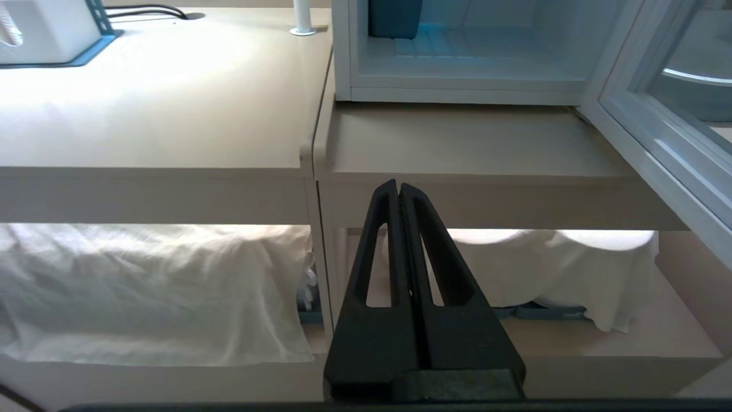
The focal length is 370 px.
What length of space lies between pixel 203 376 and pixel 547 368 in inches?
30.46

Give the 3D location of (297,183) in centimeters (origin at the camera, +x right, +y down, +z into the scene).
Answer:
(-8.5, -3.4, 45.8)

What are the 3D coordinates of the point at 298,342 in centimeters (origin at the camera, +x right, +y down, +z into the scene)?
(-14.4, 27.5, 78.6)

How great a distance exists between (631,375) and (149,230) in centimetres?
112.8

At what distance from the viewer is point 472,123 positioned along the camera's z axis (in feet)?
1.698

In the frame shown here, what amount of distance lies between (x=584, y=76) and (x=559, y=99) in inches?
1.62

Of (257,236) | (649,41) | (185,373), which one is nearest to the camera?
(649,41)

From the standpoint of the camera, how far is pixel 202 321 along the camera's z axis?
784 millimetres

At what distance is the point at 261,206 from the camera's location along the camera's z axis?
48.3 cm

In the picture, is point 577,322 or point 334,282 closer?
point 334,282

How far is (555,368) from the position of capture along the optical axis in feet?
2.762

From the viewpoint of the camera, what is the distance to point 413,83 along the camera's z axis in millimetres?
516

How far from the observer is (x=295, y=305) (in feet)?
2.611

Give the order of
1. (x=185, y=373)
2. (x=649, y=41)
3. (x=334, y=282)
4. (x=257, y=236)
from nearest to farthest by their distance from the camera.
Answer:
(x=649, y=41)
(x=334, y=282)
(x=257, y=236)
(x=185, y=373)

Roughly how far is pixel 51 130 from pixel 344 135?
1.287ft

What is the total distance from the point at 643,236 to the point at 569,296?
180 mm

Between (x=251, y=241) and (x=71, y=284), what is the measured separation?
41.1 cm

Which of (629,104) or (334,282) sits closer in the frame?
(629,104)

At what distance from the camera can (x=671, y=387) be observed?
905 mm

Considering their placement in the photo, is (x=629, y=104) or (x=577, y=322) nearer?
(x=629, y=104)

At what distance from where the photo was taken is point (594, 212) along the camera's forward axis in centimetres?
48.1

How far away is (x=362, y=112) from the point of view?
0.535 meters

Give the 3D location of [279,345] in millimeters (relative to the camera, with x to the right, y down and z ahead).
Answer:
(-181, 277, 774)
